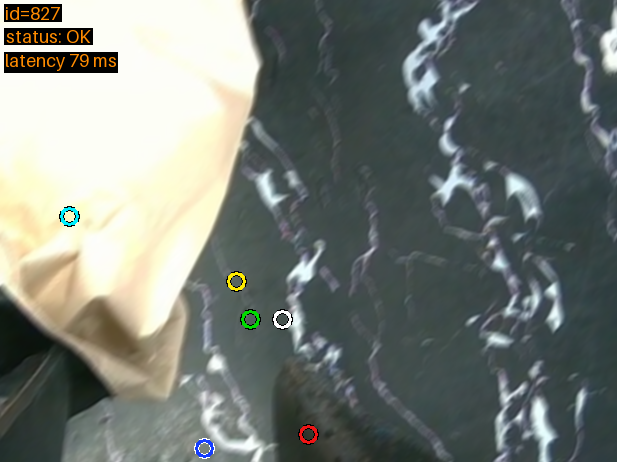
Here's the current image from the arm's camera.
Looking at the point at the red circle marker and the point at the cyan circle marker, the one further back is the point at the cyan circle marker.
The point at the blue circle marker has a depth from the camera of 29.7 cm.
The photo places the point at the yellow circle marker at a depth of 30.9 cm.
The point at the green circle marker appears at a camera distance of 30.9 cm.
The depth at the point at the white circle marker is 31.5 cm.
